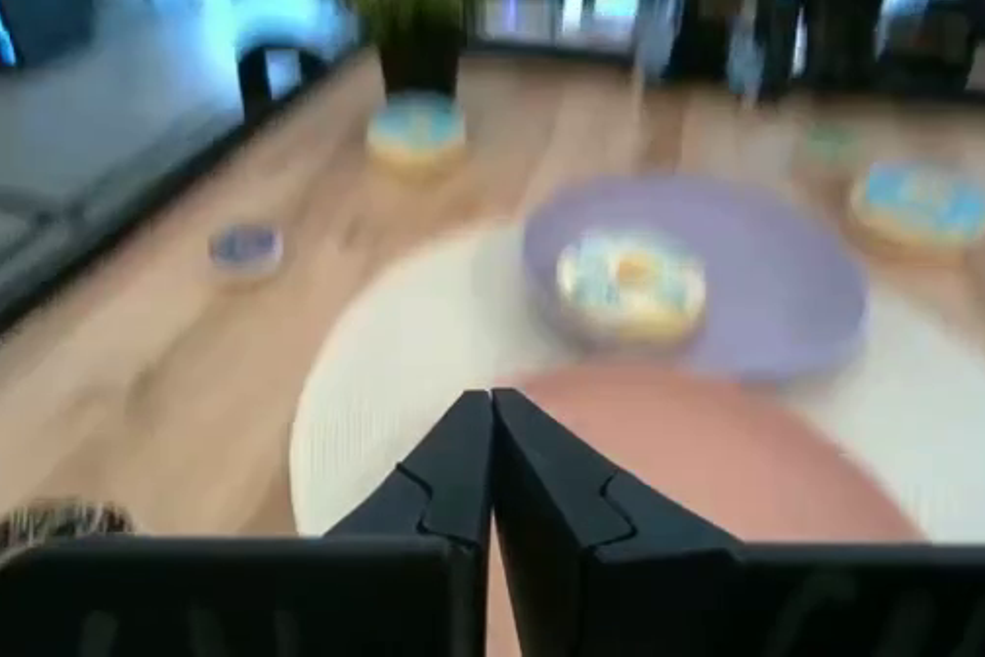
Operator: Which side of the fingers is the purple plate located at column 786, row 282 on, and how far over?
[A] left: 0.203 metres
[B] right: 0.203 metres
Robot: [B]
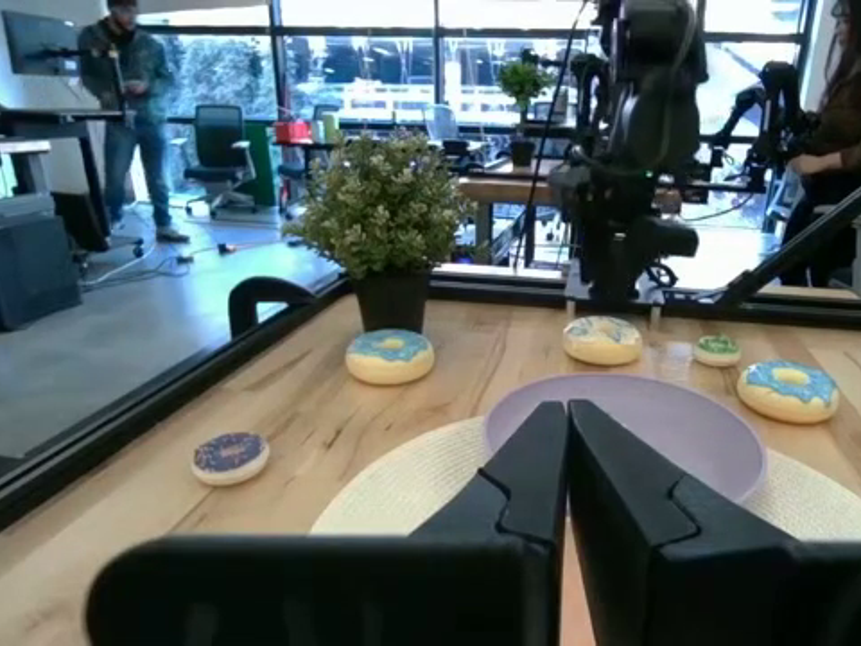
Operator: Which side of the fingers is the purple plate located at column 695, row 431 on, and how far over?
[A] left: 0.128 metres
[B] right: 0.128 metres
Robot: [B]
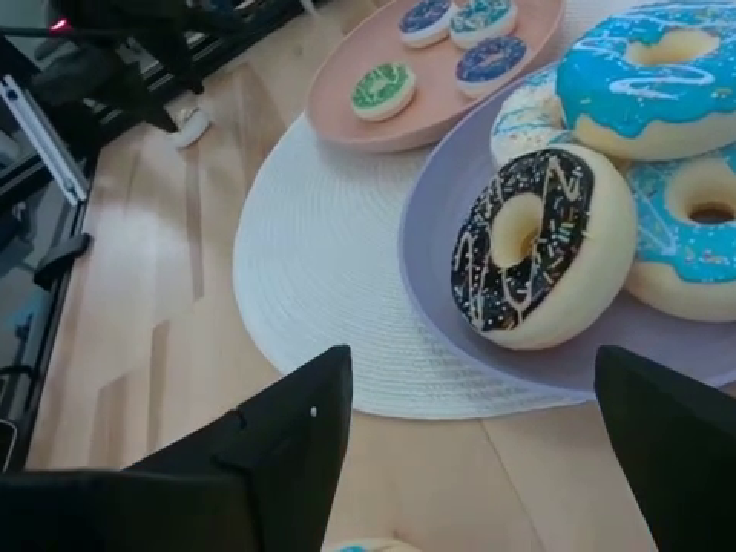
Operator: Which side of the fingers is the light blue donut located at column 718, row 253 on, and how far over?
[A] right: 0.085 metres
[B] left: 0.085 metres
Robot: [A]
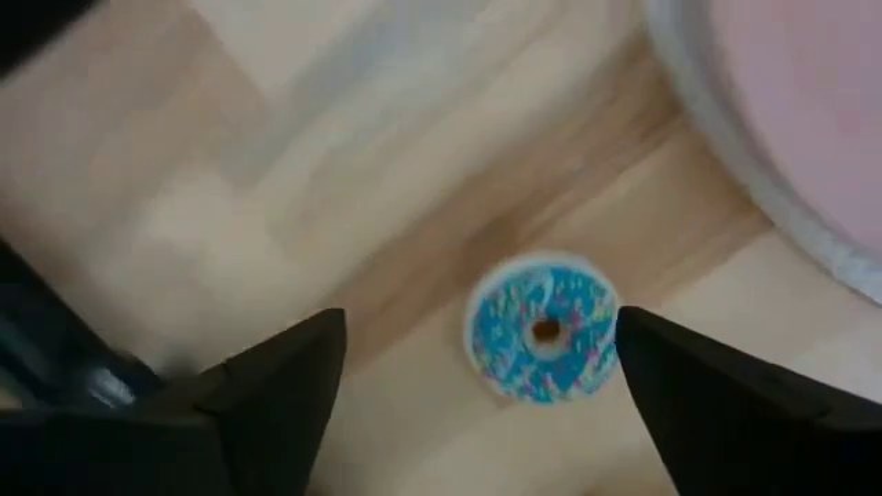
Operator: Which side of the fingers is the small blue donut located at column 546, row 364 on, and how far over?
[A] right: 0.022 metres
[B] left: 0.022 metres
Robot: [A]
